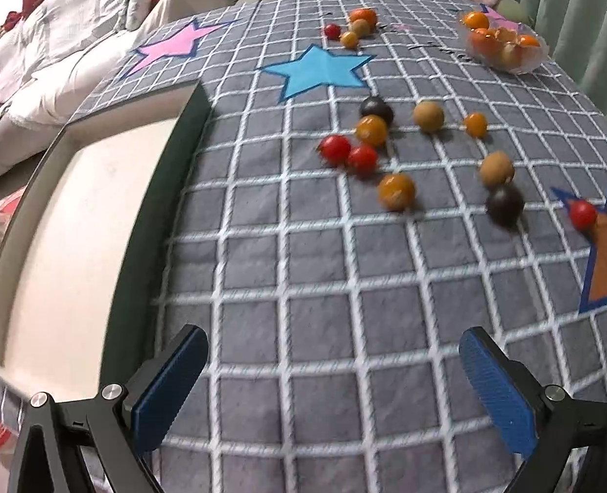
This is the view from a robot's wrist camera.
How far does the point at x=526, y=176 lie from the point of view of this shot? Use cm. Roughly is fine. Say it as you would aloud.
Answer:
Eighteen centimetres.
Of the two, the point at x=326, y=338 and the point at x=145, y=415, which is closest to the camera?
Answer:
The point at x=145, y=415.
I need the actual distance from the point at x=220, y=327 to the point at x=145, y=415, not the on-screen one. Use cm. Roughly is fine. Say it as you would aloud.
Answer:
Ten centimetres.
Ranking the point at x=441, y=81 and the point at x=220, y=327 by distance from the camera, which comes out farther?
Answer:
The point at x=441, y=81.
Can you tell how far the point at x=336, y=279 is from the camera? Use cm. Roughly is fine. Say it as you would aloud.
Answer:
Seventeen centimetres.
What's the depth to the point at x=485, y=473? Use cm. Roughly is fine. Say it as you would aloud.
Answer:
Ten centimetres.
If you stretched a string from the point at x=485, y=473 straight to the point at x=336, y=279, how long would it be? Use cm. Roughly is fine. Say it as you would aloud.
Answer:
Fourteen centimetres.
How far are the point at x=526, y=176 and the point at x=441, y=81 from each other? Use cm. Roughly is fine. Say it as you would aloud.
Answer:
Fourteen centimetres.
